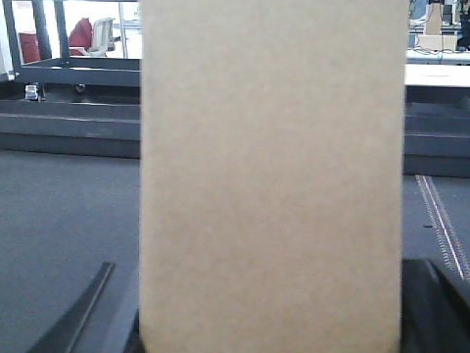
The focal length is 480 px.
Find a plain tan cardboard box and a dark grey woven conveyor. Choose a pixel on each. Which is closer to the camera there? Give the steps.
Plain tan cardboard box: pixel (274, 137), depth ~ 8.7 cm
Dark grey woven conveyor: pixel (40, 217), depth ~ 77.2 cm
Compare the depths: 8.7 < 77.2
Closer: plain tan cardboard box
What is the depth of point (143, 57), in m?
0.086
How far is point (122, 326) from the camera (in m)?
0.085
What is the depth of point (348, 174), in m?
0.086
